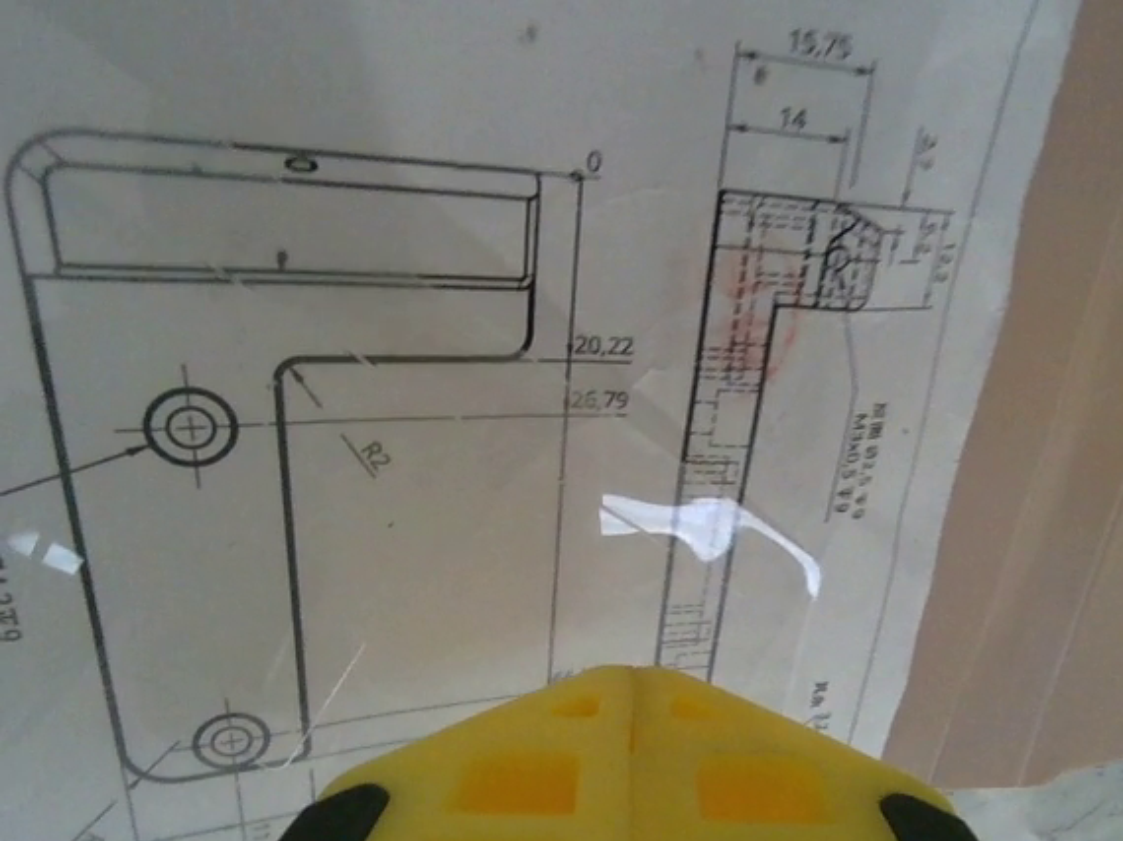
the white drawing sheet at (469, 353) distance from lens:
3.4 in
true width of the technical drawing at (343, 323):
2.0 in
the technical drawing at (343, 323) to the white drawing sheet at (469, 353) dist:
0.5 in
